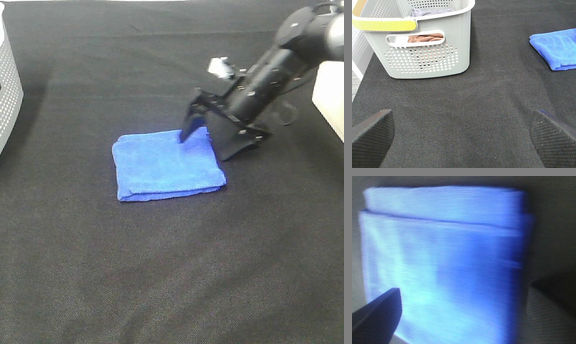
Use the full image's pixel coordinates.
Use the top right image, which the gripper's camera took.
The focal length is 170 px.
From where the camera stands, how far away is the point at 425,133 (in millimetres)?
352

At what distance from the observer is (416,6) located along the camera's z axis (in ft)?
1.958

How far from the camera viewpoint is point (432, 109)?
387 millimetres

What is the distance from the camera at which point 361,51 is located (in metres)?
0.670

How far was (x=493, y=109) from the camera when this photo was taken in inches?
14.79

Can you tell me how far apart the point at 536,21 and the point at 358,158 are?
0.617 metres

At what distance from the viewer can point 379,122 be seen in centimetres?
9.8

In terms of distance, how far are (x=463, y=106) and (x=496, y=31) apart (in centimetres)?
29.0

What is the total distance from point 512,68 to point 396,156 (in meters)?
0.330

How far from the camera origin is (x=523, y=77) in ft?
1.407

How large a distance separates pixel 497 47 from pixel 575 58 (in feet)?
0.650

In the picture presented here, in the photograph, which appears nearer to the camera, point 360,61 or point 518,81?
point 518,81

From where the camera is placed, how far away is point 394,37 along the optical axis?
0.381 meters

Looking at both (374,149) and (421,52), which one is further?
(421,52)

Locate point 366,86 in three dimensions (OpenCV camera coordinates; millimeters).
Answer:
(-245, 27, 442)

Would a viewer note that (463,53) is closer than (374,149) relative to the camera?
No

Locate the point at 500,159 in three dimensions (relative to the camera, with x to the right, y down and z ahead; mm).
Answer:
(67, 149, 312)
